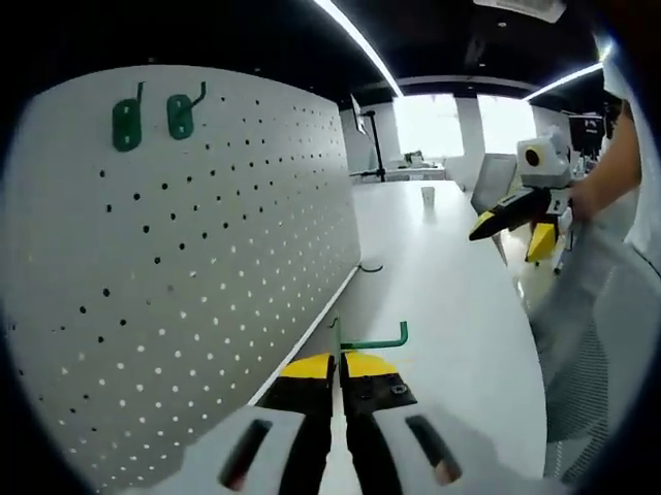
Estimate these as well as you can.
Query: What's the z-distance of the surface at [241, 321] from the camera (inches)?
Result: 8.2 in
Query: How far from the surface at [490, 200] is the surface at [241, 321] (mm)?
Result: 1074 mm
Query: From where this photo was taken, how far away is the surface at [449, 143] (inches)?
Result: 170.6 in
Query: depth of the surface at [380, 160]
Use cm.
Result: 203.7 cm
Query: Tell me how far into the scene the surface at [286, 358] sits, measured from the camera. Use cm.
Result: 27.7 cm
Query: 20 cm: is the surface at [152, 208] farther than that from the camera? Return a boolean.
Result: false
